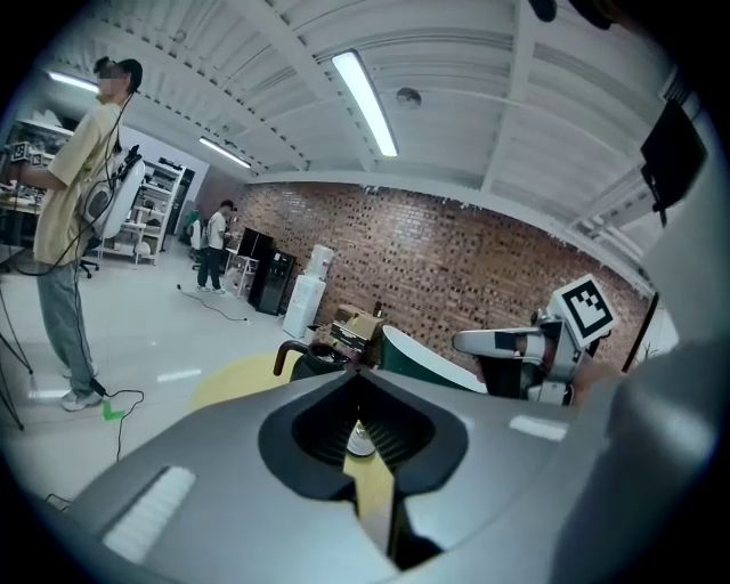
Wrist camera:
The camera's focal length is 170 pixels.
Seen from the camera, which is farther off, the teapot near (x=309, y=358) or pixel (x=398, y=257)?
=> Looks like pixel (x=398, y=257).
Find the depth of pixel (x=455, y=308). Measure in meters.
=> 1.88 m or so.
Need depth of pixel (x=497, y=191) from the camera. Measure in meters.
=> Close to 1.75 m.
